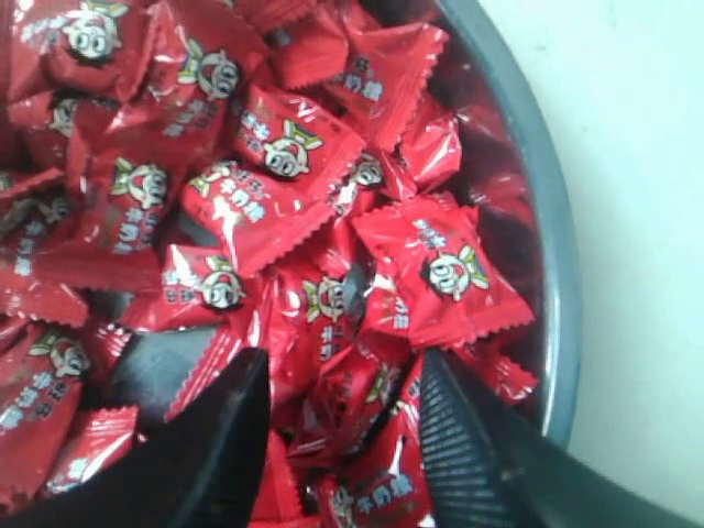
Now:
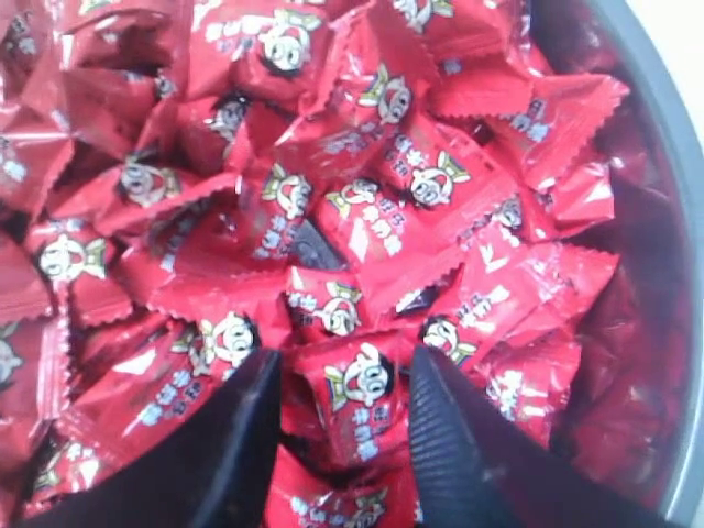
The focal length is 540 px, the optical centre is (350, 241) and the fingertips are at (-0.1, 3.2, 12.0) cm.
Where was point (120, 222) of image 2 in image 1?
out of view
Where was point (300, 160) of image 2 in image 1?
[143, 148]
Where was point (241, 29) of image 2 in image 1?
[48, 24]
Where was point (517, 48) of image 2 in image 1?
[333, 8]
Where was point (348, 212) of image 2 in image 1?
[208, 191]
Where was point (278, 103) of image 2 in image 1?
[102, 94]
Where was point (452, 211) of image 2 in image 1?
[315, 179]
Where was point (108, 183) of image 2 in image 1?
out of view
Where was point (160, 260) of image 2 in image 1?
[12, 265]
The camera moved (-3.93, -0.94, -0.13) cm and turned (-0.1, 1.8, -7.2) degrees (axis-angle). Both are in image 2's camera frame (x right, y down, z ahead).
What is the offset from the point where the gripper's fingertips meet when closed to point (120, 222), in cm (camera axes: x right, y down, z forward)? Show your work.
Same point in image 1: out of view, so can't triangulate
Estimated depth ≈ 11.3 cm
Right of the camera = (x - centre x) * depth / focal length = (120 - 350) * 11.3 / 540 = -4.8 cm
Down from the camera = (y - centre y) * depth / focal length = (222 - 241) * 11.3 / 540 = -0.4 cm
From the fingertips = (right, down, depth) - fingertips = (-4.8, -0.4, 11.3) - (-0.1, 3.2, 12.0) = (-4.7, -3.6, -0.7) cm
Would the fingertips close on that exact spot? no
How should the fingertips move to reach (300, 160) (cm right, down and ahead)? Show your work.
Same point in image 1: (143, 148)
Lens distortion: small
Corrected for the turn = (143, 148) rotated by (0.1, -1.8, 7.2) degrees = (137, 119)
Parallax in x = 137 - 300 = -163 px
Pixels from centre = 137 - 350 = -213 px
Depth = (focal length * move right - pixels from centre * move ahead) / parallax = (540 * (-3.93) - (-213) * (-0.13)) / (-163) = (-2122.2 - 27.69) / (-163) = -2149.89 / (-163) = 13.2 cm
Right of the camera = (x - centre x) * depth / focal length = (300 - 350) * 13.2 / 540 = -1.2 cm
Down from the camera = (y - centre y) * depth / focal length = (160 - 241) * 13.2 / 540 = -2.0 cm
From the fingertips = (right, down, depth) - fingertips = (-1.2, -2.0, 13.2) - (-0.1, 3.2, 12.0) = (-1.1, -5.2, 1.2) cm
Would the fingertips close on that exact spot? no
